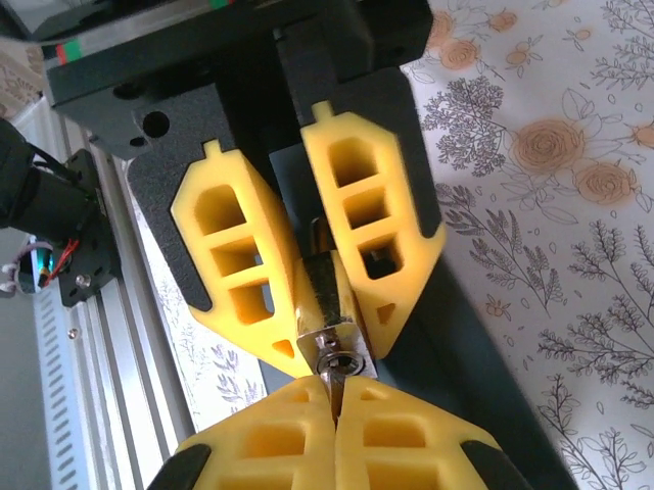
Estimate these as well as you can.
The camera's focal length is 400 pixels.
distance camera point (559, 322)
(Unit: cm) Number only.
21.8

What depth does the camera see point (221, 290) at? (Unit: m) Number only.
0.098

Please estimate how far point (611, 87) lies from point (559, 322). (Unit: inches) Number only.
6.1

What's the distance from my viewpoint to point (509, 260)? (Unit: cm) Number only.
24.0

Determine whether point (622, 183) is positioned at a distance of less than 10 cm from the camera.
No

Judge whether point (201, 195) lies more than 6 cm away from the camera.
Yes

